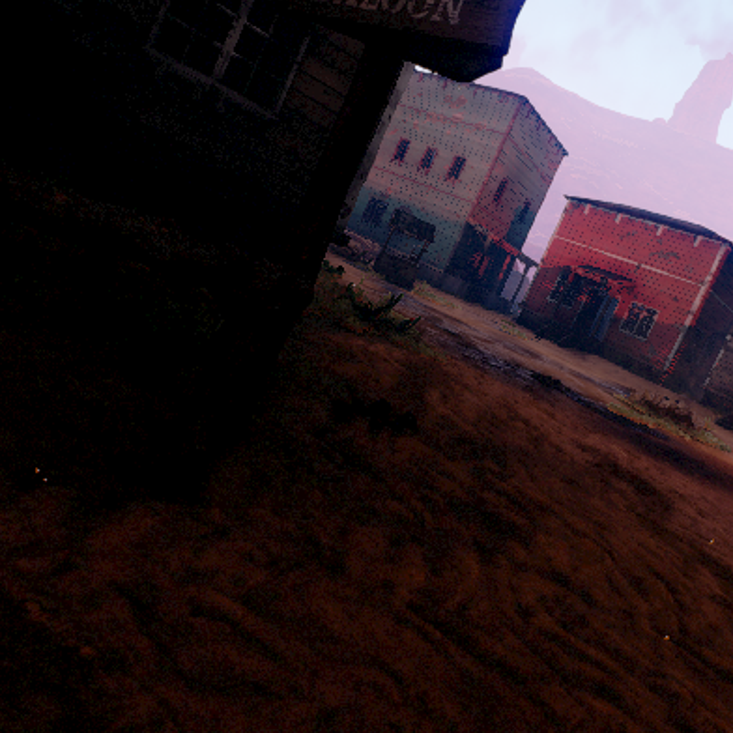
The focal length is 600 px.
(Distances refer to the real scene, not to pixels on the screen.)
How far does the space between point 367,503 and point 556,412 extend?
5690mm

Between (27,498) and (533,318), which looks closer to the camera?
(27,498)

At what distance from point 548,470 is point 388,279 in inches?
636

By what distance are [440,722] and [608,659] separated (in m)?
1.04

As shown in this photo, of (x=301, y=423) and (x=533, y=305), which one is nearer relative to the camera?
(x=301, y=423)

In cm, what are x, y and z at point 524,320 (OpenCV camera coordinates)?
(837, -250, 3071)

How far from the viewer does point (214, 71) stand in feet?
19.3

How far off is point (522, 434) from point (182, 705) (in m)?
4.71

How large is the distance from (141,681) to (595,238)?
99.3 feet

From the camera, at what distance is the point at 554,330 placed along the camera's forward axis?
26692 millimetres

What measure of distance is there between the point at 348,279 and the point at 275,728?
12509 mm

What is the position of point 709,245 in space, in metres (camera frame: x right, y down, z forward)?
(15.12, -5.32, 24.75)

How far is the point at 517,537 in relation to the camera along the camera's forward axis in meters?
3.32

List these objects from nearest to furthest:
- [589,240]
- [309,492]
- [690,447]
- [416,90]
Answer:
[309,492] → [690,447] → [589,240] → [416,90]

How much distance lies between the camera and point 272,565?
2.17 m

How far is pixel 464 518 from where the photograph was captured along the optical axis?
3248 mm

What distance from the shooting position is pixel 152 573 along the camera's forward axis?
1.90 m

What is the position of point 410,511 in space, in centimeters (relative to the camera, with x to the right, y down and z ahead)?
(23, 70, 306)

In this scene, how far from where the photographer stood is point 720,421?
776 inches

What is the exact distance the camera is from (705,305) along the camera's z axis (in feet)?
84.2

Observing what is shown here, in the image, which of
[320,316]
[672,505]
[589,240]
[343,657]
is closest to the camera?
[343,657]

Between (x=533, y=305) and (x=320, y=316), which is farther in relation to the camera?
(x=533, y=305)

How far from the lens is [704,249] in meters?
24.9
